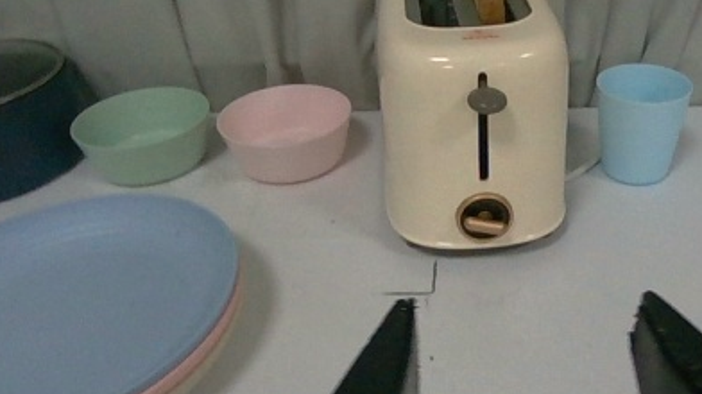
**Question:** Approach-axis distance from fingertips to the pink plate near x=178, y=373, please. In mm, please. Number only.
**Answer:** 192

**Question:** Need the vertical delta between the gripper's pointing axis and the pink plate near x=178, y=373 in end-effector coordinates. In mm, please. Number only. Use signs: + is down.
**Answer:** +223

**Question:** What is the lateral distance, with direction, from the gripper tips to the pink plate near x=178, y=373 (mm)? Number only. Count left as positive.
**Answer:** +146

